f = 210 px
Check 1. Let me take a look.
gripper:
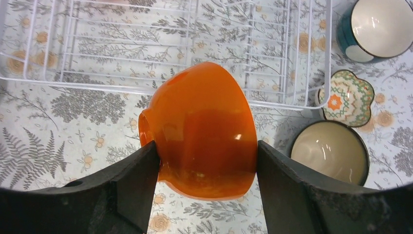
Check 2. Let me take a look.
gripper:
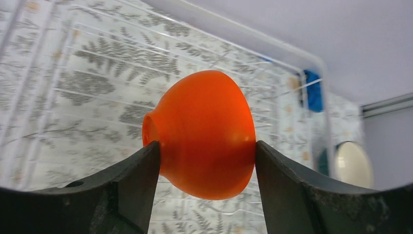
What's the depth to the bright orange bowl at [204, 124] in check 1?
12.6 cm.
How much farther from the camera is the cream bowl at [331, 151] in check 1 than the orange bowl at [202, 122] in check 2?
21.0 cm.
